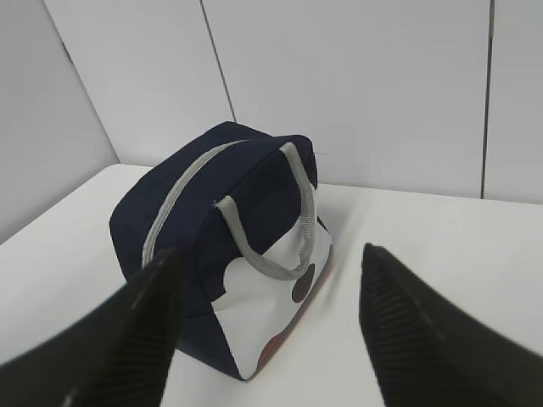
How far from the camera would you say the spot at <1, 144> is?
[A] 44 cm
[B] 84 cm
[B]
How far from the camera would you say the bag near <204, 204> is?
[A] 38 cm
[B] 80 cm
[A]
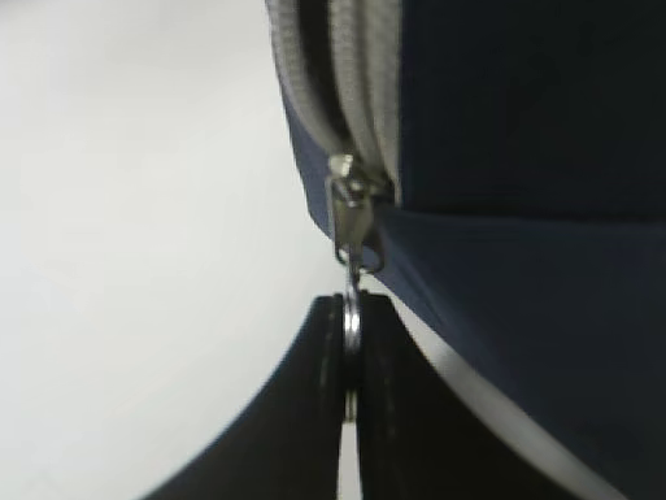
How far from the camera would you say the spot at <275, 272> is?
[A] 37 cm
[B] 63 cm
[C] 21 cm
[C]
How far from the camera would you say the spot at <425, 343> is?
[A] 19 cm
[B] 7 cm
[C] 4 cm
[D] 11 cm
[A]
